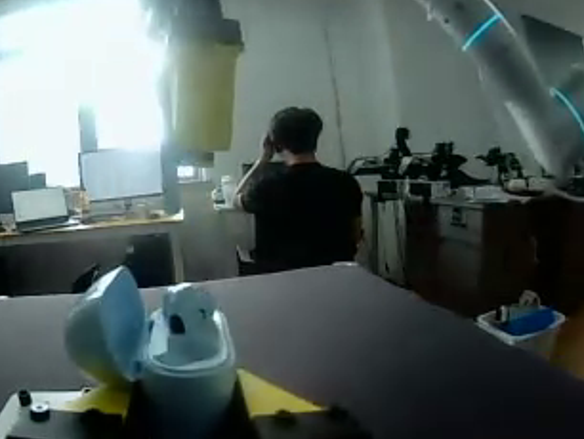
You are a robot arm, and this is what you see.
Need to know if the point at (117, 84) is further from the camera than the point at (413, 8).
a: No
b: Yes
a
The point at (119, 54) vs the point at (422, 117), which is nearer the lens?
a: the point at (422, 117)
b: the point at (119, 54)
b
Work out which of the point at (210, 239) and the point at (458, 256) is closer to the camera.
a: the point at (210, 239)
b: the point at (458, 256)
b
What distance is the point at (226, 266) from the camera at?
a: 17.1 ft
b: 74.2 ft
c: 8.2 ft
d: 35.7 ft
c
Calculate the distance from the point at (413, 8) to the point at (117, 84).
a: 14.3 ft
b: 4.5 ft
c: 8.0 ft
c
